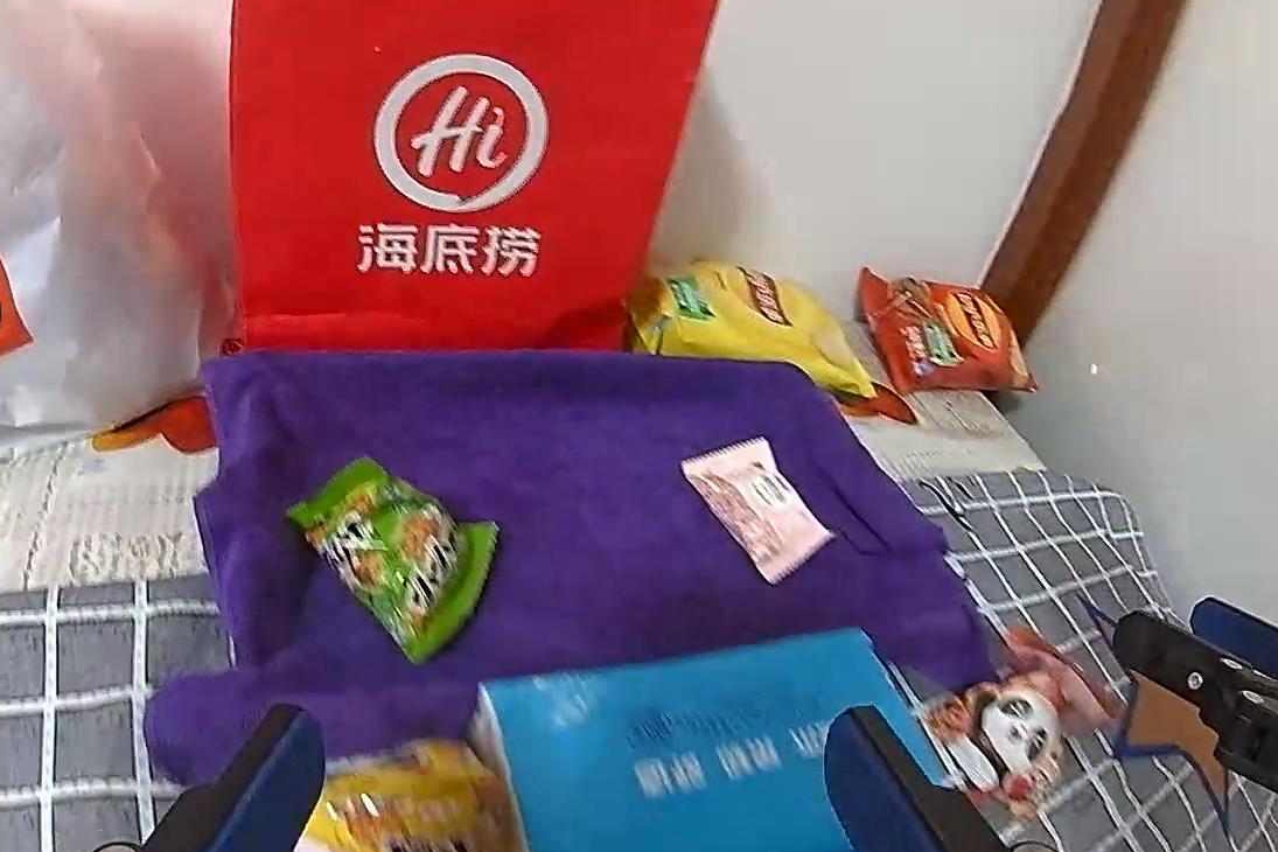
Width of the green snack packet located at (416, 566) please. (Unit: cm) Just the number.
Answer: 5.1
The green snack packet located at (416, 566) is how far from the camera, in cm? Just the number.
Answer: 27.3
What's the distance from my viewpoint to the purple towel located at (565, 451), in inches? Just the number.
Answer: 15.2
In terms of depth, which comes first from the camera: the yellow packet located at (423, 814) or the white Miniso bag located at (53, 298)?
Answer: yellow packet
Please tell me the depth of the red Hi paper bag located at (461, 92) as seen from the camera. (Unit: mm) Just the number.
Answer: 292
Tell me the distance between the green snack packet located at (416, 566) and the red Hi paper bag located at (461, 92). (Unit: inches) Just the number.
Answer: 8.7
